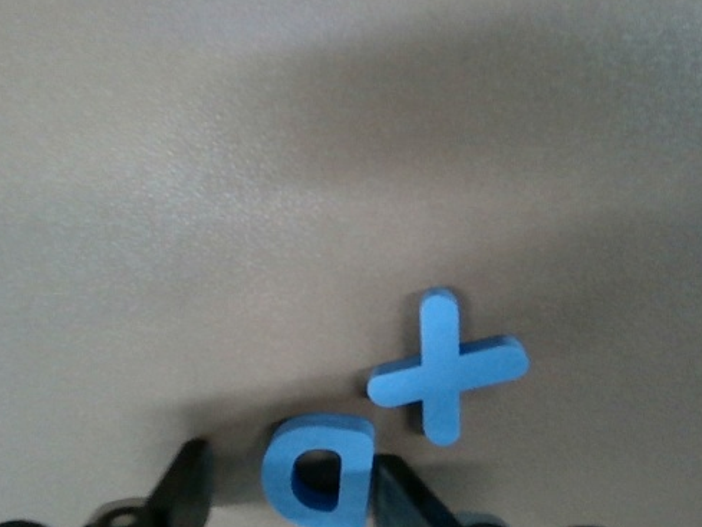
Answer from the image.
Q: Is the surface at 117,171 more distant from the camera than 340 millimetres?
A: no
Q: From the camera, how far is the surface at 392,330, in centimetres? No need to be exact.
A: 14 centimetres
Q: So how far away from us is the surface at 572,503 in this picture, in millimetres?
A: 145 millimetres
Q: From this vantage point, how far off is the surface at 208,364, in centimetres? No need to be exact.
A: 15 centimetres
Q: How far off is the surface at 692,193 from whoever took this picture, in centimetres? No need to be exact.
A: 13 centimetres
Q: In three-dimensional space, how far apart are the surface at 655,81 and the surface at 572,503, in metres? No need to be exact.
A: 0.10 metres
